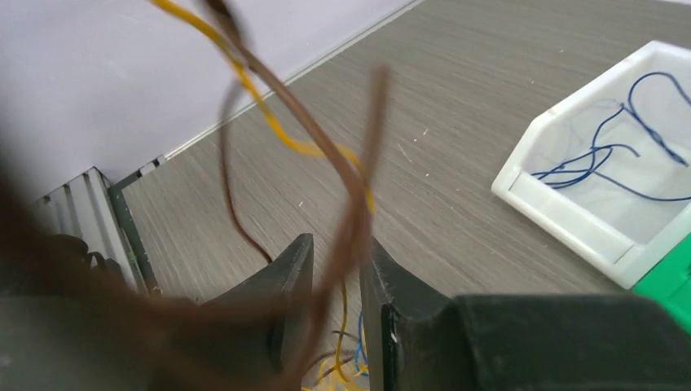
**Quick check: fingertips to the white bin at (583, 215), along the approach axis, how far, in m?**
0.07 meters forward.

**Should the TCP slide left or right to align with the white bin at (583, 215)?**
Right, no doubt.

